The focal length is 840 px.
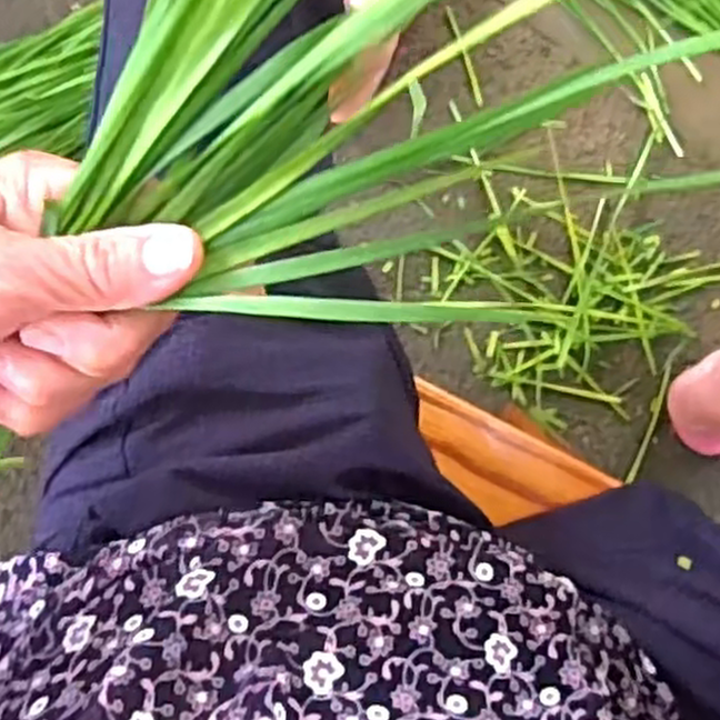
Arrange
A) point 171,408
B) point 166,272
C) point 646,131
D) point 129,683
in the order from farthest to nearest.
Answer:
point 646,131, point 171,408, point 129,683, point 166,272

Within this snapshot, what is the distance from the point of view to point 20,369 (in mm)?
237

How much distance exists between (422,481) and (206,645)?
10.8 cm

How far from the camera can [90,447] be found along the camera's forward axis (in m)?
0.37

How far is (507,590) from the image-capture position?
333 mm

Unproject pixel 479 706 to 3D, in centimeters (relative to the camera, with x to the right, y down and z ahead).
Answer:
(4.1, 11.4, 29.8)

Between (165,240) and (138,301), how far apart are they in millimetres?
18

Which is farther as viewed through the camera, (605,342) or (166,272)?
(605,342)

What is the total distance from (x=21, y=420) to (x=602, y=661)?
0.24 m

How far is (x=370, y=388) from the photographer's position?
344mm

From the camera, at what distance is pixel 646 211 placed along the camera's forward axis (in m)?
0.80

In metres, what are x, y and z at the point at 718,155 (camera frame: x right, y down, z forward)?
(0.358, -0.204, 0.796)

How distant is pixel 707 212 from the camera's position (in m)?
0.80

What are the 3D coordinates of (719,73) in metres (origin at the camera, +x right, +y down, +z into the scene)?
(0.363, -0.288, 0.794)

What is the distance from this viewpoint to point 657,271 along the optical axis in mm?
800

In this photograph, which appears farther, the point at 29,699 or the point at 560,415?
the point at 560,415

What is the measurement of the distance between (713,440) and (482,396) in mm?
218

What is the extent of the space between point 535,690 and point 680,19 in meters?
0.69

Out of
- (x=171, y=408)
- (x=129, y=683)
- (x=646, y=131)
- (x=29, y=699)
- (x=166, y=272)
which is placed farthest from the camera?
(x=646, y=131)

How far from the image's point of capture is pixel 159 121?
0.22 meters

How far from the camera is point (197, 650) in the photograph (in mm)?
292

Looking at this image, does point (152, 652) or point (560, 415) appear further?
point (560, 415)

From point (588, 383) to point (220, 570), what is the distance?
56.5 cm
